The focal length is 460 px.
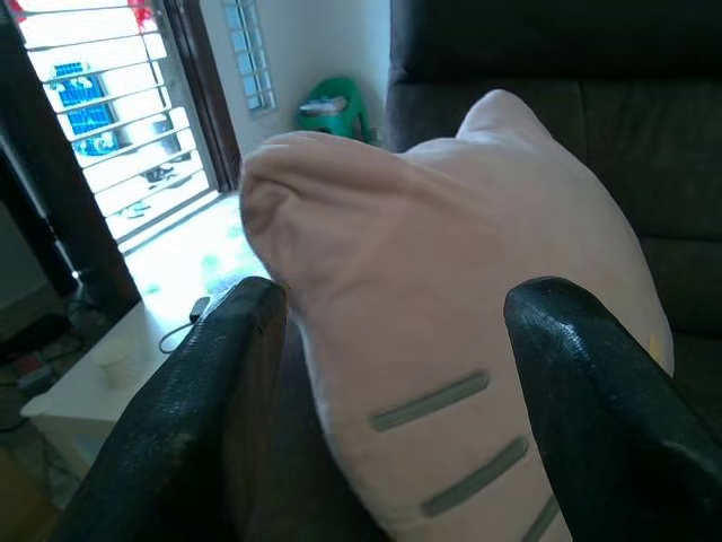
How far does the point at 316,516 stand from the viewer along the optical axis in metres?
0.304

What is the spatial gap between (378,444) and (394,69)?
0.589 m

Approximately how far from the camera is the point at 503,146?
0.408 m

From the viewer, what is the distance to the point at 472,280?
11.04 inches

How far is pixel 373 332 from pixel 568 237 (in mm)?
175

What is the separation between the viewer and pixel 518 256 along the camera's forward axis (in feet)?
0.986

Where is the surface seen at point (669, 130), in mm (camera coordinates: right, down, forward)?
(359, -163, 542)

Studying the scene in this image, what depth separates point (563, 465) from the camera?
2.97 inches

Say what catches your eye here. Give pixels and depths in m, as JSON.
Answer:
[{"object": "pillow", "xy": [450, 340], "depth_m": 0.266}]

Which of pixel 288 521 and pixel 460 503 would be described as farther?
pixel 288 521

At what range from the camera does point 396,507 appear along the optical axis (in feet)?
0.841

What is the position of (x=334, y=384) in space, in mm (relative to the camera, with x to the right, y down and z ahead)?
(-19, 68, 269)

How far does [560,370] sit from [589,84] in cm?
61.2

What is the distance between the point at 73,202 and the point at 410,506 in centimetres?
93.0

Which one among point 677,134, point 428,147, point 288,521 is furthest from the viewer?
point 677,134

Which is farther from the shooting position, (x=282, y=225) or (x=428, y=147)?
(x=428, y=147)

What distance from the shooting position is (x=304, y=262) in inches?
10.92

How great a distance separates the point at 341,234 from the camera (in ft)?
0.910
